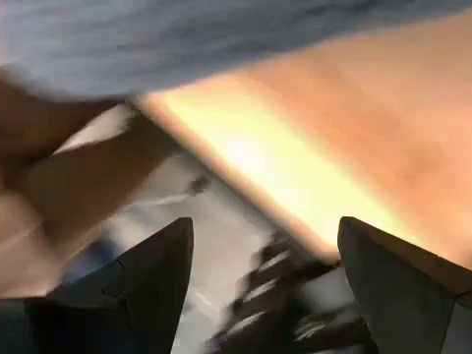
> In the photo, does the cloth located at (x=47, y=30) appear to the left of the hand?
Yes
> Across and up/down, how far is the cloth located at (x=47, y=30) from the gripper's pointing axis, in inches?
Left: 4.2 in; up: 2.7 in
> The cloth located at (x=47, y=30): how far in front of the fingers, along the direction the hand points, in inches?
3.0 in
